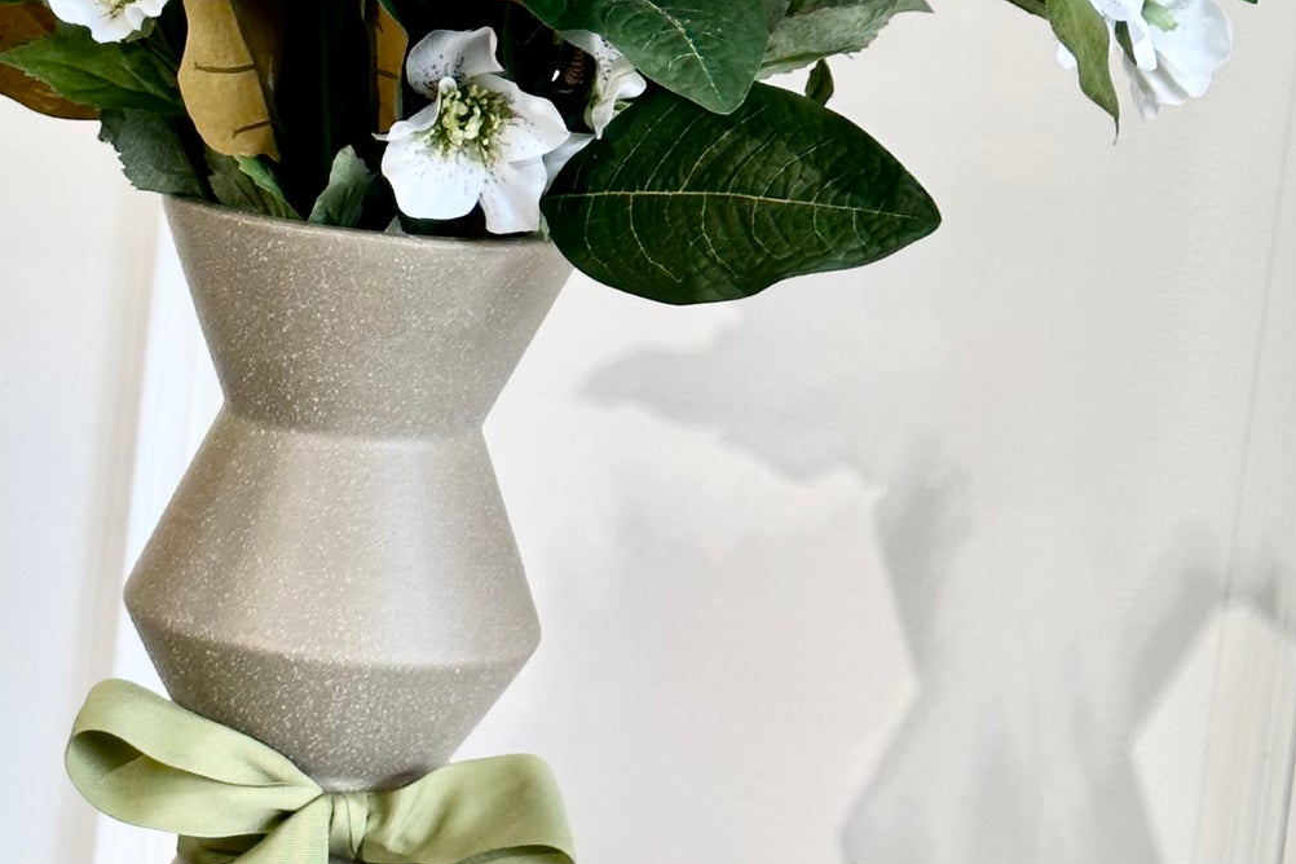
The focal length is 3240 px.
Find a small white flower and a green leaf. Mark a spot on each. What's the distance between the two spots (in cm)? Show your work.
Small white flower: at (1167, 9), depth: about 106.4 cm
Green leaf: at (731, 199), depth: about 101.7 cm
Difference in the image plane: about 15.8 cm
Depth difference = 106.4 - 101.7 = 4.7 cm
Straight-line distance = sqrt(difference in the image plane^2 + depth difference^2) = sqrt(15.8^2 + 4.7^2) = 16.5 cm
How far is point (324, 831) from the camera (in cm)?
107.5
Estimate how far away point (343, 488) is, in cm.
108.5
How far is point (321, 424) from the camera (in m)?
1.09
